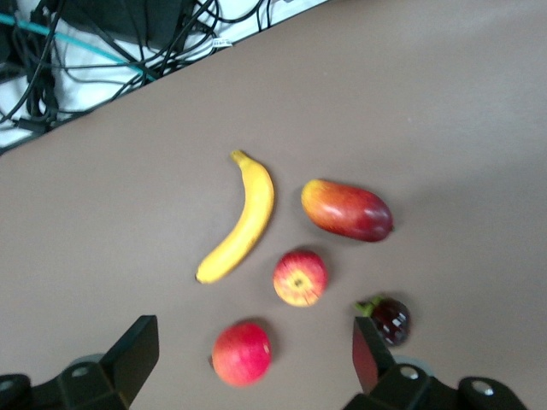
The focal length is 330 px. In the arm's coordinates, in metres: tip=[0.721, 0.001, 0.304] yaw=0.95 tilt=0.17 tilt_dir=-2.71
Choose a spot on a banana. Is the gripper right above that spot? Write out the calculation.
Banana: at (241, 219)
Going straight down, the gripper lands at: (297, 257)
Error right in the image ≈ -0.077 m
Error up in the image ≈ 0.047 m
Image right, in the arm's axes = (cos(yaw), sin(yaw)) = (cos(0.95), sin(0.95)) = (0.582, 0.813)
Image up, in the arm's axes = (-sin(yaw), cos(yaw)) = (-0.813, 0.582)
Move = error right × image right + error up × image up = -0.077 × (0.582, 0.813) + 0.047 × (-0.813, 0.582) = (-0.083, -0.035) m
New position = tip + move = (0.721, 0.001) + (-0.083, -0.035) = (0.638, -0.034) m
Length of the move = √((-0.083)² + (-0.035)²) = 0.090 m
Lined up (within 0.02 m)? 0.090 ≥ 0.02, so no
